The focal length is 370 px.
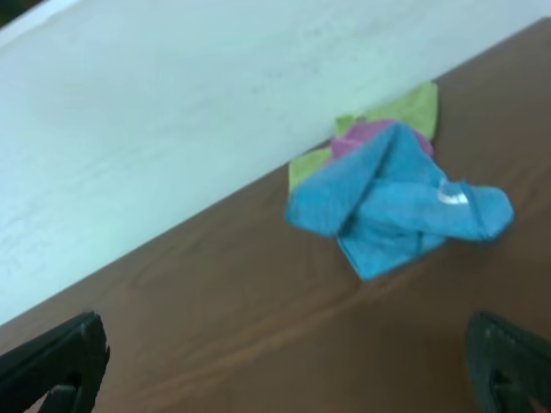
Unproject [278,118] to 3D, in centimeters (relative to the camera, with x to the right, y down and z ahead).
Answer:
(0.5, -14.5, 61.6)

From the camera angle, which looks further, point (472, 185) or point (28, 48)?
point (28, 48)

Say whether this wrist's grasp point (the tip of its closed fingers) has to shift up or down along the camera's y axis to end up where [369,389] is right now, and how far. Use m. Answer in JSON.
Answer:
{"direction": "down", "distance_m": 0.100}

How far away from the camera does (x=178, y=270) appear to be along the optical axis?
1.755 feet

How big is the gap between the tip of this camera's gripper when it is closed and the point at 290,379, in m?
0.24

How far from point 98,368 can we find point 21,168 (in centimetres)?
62.6

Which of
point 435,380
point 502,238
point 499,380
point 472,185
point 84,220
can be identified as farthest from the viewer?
point 84,220

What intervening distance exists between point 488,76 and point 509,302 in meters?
0.40

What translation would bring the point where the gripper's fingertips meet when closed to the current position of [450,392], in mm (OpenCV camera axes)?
(115, 89, 149)

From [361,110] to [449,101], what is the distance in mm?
143

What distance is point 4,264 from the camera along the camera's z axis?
2.155 feet

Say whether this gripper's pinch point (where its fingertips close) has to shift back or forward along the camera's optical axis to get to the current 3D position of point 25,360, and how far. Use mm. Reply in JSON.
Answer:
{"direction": "back", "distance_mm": 26}

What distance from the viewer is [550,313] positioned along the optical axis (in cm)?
25.2

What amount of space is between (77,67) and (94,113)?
0.223 ft

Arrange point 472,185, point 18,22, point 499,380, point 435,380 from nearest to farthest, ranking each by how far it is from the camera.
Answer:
point 499,380 < point 435,380 < point 472,185 < point 18,22

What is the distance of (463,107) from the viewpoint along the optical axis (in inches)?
19.91

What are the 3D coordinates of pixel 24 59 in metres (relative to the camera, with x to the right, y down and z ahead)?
(-0.358, -0.211, 0.531)

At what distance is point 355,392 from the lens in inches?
10.85

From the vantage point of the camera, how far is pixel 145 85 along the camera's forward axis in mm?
568

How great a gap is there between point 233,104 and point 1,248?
0.47m

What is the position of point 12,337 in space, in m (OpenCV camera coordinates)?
(-0.444, 0.222, 0.628)

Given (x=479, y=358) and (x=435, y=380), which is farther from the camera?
(x=435, y=380)

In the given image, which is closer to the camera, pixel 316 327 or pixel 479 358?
pixel 479 358

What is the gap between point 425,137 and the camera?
43.9 centimetres

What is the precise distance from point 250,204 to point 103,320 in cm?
26.7

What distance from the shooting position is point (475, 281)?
0.30m

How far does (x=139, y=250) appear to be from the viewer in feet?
2.13
